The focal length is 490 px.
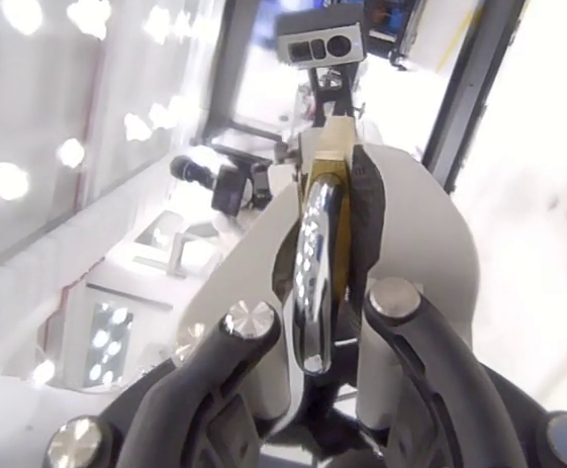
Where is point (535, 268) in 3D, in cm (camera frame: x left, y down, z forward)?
(-19.1, 2.7, 35.4)

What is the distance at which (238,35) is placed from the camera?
1.176m

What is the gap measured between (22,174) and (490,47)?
533.8 cm

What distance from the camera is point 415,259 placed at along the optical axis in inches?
3.76

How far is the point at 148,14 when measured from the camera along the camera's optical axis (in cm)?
574.0

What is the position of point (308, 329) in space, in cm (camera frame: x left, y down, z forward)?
(-0.5, 1.8, 9.7)

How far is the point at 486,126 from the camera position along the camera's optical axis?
0.530 meters

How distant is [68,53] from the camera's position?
5360 mm

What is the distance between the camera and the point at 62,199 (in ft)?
20.123

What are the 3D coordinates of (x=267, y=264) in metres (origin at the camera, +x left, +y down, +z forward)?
(0.003, 0.006, 0.101)

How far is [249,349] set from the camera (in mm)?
84

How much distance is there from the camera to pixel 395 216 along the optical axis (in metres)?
0.100

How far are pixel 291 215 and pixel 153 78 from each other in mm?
6638

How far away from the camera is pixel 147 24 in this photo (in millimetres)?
5806

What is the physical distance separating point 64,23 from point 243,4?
15.960 ft

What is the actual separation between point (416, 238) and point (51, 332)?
6733 millimetres

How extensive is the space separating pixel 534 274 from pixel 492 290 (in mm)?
63
